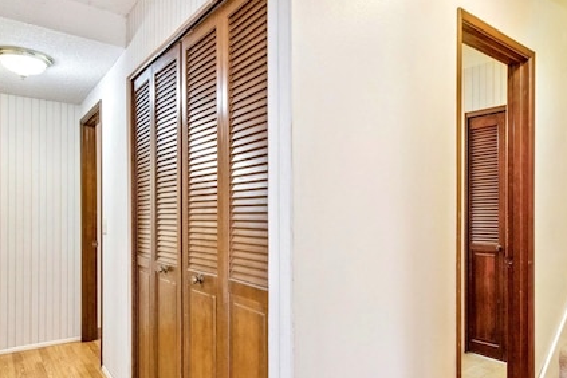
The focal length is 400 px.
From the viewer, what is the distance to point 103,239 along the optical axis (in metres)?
3.20

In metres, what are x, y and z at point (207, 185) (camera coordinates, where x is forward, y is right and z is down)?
(1.82, -0.34, -0.01)

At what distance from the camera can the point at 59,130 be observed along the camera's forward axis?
4.03m

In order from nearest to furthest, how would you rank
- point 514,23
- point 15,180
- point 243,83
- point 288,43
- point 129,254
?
point 288,43
point 243,83
point 514,23
point 129,254
point 15,180

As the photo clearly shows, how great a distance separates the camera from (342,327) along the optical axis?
4.40ft

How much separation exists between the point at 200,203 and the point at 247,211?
431 mm

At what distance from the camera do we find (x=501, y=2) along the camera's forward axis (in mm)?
2111

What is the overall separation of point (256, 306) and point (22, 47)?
253cm

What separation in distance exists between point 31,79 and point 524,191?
12.2ft

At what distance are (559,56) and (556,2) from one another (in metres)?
0.33

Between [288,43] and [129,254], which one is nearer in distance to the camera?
[288,43]

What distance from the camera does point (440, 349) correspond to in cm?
168

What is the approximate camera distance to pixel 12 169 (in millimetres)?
3774

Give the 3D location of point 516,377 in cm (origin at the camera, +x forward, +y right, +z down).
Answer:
(223, 132, 107)

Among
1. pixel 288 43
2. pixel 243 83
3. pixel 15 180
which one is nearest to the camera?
pixel 288 43

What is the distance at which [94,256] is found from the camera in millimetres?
4078

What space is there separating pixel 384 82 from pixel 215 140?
0.73m

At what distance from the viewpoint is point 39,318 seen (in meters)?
3.81

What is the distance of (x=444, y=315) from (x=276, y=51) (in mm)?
1278

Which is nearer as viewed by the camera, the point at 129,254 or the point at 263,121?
the point at 263,121

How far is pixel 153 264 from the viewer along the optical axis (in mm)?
2341

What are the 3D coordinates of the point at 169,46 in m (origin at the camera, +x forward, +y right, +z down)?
(2.19, -0.61, -0.75)

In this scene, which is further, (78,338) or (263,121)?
(78,338)
